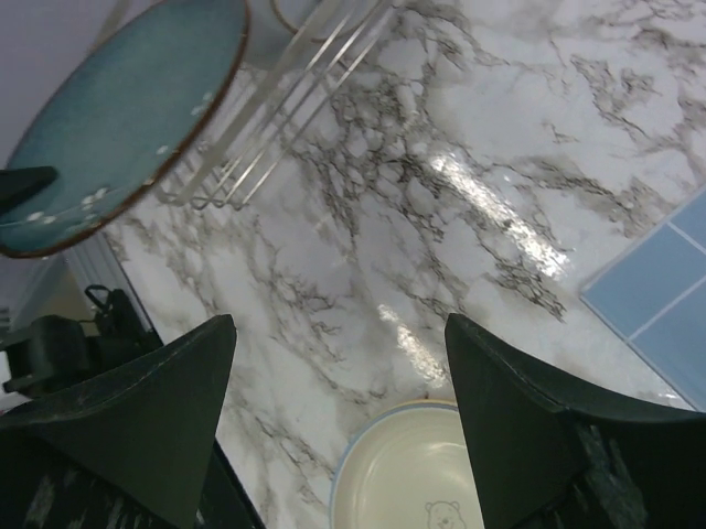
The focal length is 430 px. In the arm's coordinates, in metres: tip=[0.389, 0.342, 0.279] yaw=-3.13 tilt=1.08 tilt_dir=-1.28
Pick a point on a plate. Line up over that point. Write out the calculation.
Plate: at (403, 474)
Spot straight below the gripper: (487, 325)
Gap right in the picture ≈ -0.074 m
Gap up in the picture ≈ -0.128 m
Picture right, in the arm's axes = (cos(yaw), sin(yaw)) = (cos(-3.13), sin(-3.13)) = (-1.000, -0.012)
Picture up, in the arm's axes = (-sin(yaw), cos(yaw)) = (0.012, -1.000)
Move = gap right × picture right + gap up × picture up = -0.074 × (-1.000, -0.012) + (-0.128) × (0.012, -1.000) = (0.072, 0.129) m
Target = tip + move = (0.389, 0.342) + (0.072, 0.129) = (0.461, 0.471) m
Length of the move = √(0.072² + 0.129²) = 0.148 m
Lined up before moving (within 0.02 m)? 0.148 ≥ 0.02, so no
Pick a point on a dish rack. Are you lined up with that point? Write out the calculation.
Dish rack: at (234, 175)
Spot straight below the gripper: (487, 325)
Gap right in the picture ≈ -0.292 m
Gap up in the picture ≈ 0.185 m
Picture right, in the arm's axes = (cos(yaw), sin(yaw)) = (cos(-3.13), sin(-3.13)) = (-1.000, -0.012)
Picture up, in the arm's axes = (-sin(yaw), cos(yaw)) = (0.012, -1.000)
Move = gap right × picture right + gap up × picture up = -0.292 × (-1.000, -0.012) + 0.185 × (0.012, -1.000) = (0.294, -0.181) m
Target = tip + move = (0.389, 0.342) + (0.294, -0.181) = (0.683, 0.161) m
Length of the move = √(0.294² + (-0.181)²) = 0.345 m
Lined up (within 0.02 m)? 0.345 ≥ 0.02, so no
